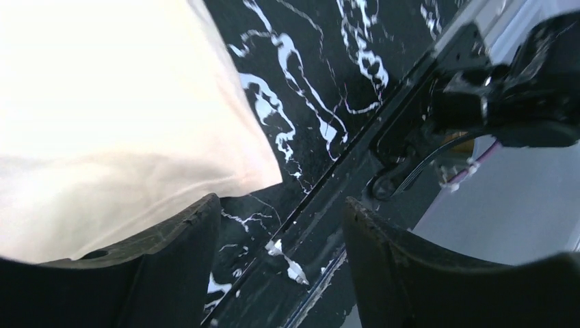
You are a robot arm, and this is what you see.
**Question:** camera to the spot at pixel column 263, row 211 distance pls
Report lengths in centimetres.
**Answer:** 23.3 centimetres

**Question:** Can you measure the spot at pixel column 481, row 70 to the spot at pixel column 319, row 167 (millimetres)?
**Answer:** 168 millimetres

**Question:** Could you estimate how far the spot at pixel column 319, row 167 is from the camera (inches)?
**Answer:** 10.0 inches

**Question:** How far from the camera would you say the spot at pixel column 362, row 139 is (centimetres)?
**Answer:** 27.4 centimetres

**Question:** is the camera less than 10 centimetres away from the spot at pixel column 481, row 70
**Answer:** nope

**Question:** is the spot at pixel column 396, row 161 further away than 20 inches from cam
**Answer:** nope

